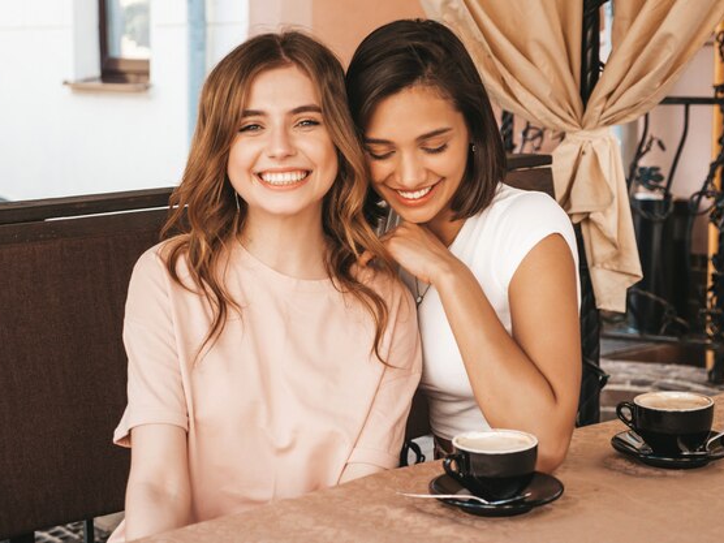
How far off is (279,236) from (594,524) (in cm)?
82

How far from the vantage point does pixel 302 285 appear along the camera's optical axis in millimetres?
2016

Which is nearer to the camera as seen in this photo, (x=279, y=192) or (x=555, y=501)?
(x=555, y=501)

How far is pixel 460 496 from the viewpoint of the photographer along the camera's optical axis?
1450 mm

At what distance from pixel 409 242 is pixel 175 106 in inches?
208

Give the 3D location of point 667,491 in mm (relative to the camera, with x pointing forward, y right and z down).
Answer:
(1504, 372, 268)

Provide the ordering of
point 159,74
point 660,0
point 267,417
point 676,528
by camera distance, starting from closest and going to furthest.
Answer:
point 676,528
point 267,417
point 660,0
point 159,74

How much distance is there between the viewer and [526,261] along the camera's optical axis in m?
2.05

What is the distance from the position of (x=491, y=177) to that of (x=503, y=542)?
947 mm

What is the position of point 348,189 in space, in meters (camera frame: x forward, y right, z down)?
(2.06, -0.02, -0.14)

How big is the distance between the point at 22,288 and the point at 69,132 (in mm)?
6415

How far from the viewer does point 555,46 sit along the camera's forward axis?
9.78ft

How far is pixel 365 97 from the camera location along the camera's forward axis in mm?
2071

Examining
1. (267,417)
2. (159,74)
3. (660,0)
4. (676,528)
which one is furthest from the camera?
(159,74)

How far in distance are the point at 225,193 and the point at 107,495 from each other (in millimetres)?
686

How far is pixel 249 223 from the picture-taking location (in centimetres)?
206

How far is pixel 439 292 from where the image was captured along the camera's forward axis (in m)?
1.98

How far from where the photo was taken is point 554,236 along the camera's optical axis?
207cm

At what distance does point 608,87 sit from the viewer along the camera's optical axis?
3.01 meters

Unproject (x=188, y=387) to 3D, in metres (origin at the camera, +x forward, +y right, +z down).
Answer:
(1.87, -0.26, 0.18)

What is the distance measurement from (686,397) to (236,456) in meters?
0.69

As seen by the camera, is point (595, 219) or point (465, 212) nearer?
point (465, 212)

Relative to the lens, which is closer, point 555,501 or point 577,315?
point 555,501
